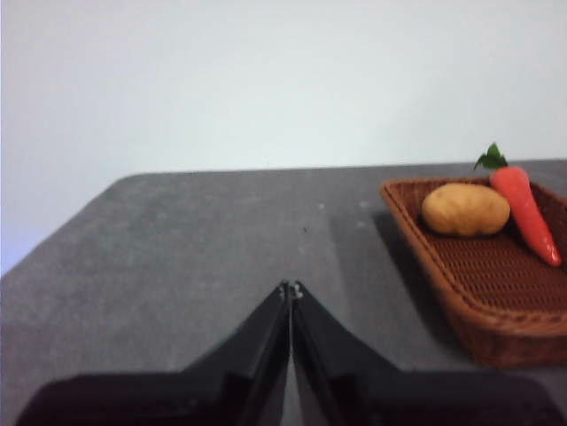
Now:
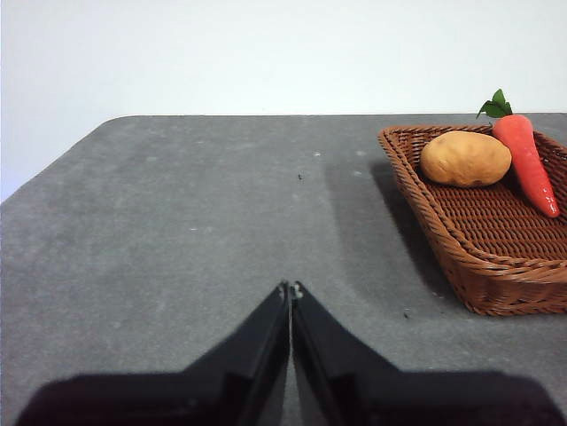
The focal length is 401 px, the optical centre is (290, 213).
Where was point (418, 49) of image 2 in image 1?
[414, 104]
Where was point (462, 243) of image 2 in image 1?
[464, 298]
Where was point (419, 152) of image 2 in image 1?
[420, 203]
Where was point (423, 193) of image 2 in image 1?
[425, 245]
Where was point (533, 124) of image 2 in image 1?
[530, 174]
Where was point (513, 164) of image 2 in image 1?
[512, 214]
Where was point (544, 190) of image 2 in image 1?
[544, 239]
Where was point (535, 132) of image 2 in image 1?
[532, 183]
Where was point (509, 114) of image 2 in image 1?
[505, 166]
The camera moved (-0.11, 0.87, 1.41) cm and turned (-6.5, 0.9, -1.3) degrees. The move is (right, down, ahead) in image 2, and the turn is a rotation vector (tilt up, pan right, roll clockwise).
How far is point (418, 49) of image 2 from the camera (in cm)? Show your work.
In image 1: (414, 104)
Lens distortion: small
Without the rotation = (414, 104) rotated by (6.5, -0.9, 1.3) degrees = (415, 57)
Shift in y = 57 - 49 = 8 px, too small to triangulate
Depth ≈ 70.0 cm
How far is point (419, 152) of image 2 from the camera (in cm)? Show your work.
In image 1: (420, 203)
Lens distortion: small
Without the rotation = (420, 203) rotated by (6.5, -0.9, 1.3) degrees = (415, 160)
Shift in y = 160 - 152 = 8 px, too small to triangulate
Depth ≈ 48.9 cm
